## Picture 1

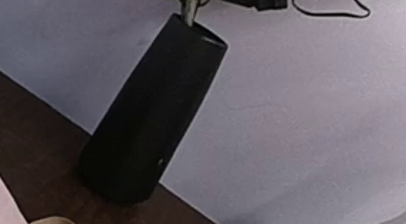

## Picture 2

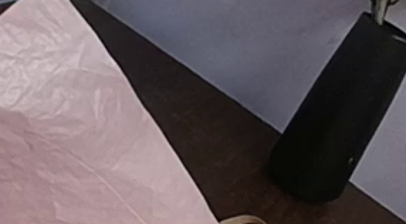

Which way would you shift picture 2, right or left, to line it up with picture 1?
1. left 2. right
1

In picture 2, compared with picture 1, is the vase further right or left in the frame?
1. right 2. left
1

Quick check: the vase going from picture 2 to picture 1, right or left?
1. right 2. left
2

